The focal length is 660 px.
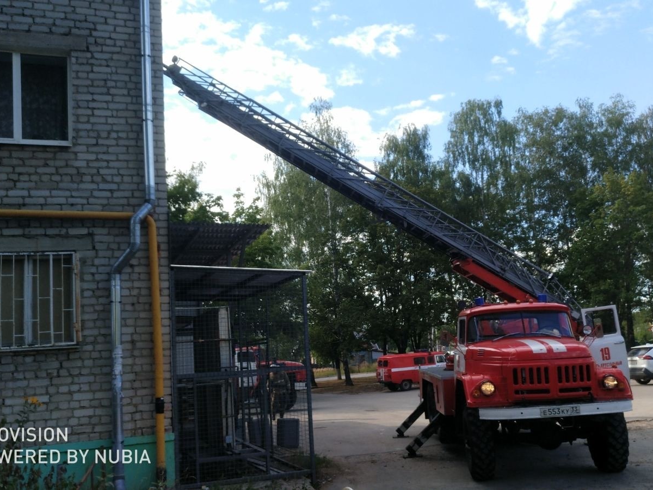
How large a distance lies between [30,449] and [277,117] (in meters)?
8.34

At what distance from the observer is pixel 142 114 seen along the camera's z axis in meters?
8.30

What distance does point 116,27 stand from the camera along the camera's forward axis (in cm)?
841

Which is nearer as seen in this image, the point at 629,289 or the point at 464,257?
the point at 464,257

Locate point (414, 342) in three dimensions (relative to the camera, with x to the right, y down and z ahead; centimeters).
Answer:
(462, 508, 3455)

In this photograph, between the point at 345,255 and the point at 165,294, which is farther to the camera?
the point at 345,255

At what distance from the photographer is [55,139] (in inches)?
322

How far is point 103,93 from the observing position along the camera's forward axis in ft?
27.1

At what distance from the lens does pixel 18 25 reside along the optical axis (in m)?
8.03

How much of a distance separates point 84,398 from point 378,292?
2588 centimetres

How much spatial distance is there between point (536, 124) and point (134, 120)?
122 ft

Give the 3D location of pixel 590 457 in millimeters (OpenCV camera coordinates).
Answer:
(3979, 3207, 9982)

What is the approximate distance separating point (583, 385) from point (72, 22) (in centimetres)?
787

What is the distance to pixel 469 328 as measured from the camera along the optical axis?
1016 cm

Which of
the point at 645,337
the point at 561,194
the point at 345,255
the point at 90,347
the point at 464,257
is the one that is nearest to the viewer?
the point at 90,347

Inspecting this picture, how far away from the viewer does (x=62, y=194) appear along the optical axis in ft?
26.0

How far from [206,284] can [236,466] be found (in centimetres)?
253

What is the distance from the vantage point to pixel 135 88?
837 cm

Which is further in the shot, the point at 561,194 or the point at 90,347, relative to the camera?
the point at 561,194

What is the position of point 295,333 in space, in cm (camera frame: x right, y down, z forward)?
(-46, 130, 968)

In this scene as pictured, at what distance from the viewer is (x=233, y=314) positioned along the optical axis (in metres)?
10.2

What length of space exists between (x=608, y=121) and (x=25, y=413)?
41.4 m

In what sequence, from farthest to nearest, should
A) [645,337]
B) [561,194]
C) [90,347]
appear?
[645,337]
[561,194]
[90,347]
